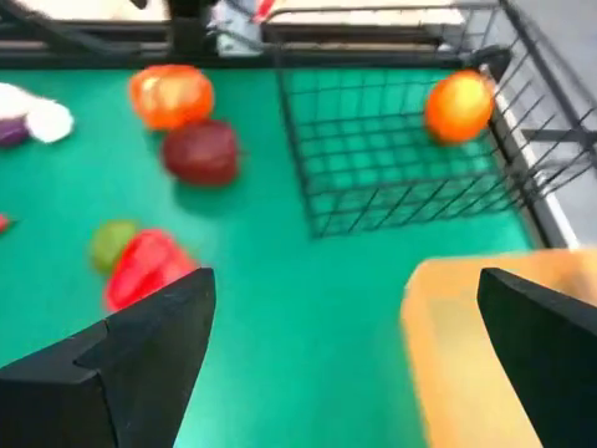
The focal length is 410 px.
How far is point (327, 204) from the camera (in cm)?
42.5
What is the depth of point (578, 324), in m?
0.075
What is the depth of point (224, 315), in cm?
35.3
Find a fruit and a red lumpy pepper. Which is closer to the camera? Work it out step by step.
Fruit: pixel (200, 144), depth ≈ 37.6 cm
Red lumpy pepper: pixel (153, 263), depth ≈ 30.7 cm
Comparison: 30.7 < 37.6
Answer: red lumpy pepper
